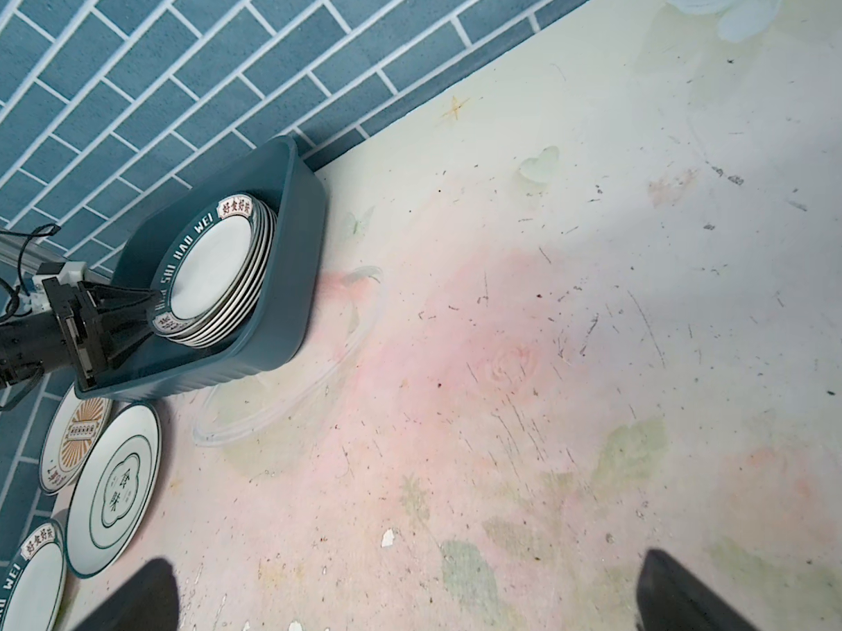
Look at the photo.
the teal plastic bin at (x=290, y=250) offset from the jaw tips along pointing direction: 14.6 inches
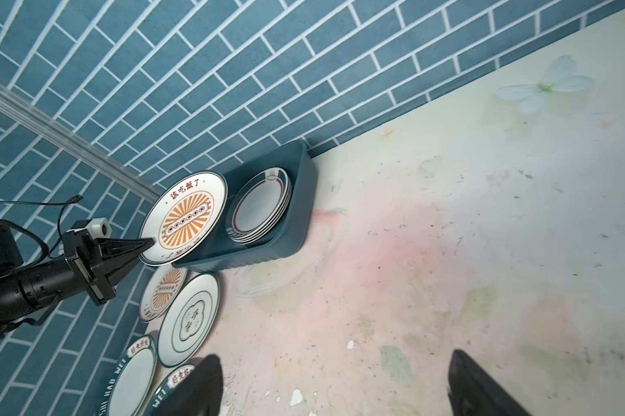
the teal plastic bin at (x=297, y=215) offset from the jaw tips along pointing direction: 15.0 inches
